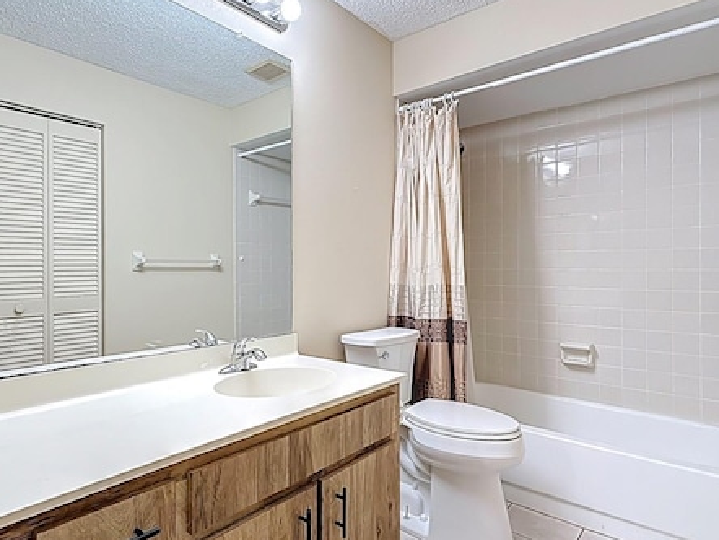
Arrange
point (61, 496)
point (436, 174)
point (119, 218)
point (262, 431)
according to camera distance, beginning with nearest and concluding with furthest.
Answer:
point (61, 496) → point (262, 431) → point (119, 218) → point (436, 174)

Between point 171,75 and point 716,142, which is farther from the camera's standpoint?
point 716,142

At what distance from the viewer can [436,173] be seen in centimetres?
236

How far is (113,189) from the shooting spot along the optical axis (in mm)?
1325

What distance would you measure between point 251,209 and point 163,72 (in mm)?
548

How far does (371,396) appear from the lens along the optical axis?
1392 mm

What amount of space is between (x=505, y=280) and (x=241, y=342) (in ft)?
6.38

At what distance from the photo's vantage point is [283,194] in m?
1.86

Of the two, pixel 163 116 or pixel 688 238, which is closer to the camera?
pixel 163 116

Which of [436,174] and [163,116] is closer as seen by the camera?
[163,116]

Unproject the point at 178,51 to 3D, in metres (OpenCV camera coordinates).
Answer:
(-0.61, -0.73, 1.52)

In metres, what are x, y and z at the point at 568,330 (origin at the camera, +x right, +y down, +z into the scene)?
(1.18, 0.35, 2.81)

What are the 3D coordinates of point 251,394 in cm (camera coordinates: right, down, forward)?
(-37, 42, 151)

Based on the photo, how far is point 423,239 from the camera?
7.75 feet

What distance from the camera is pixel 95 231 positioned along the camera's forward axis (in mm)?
1272

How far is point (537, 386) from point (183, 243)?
2279 mm

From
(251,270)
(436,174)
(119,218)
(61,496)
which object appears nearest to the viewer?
(61,496)

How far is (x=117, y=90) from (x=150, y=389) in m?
0.90

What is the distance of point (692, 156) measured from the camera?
250 centimetres

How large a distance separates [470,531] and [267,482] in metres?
1.12

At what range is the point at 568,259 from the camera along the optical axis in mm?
2818

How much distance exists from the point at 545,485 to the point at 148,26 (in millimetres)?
2374

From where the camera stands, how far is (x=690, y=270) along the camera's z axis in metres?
2.50
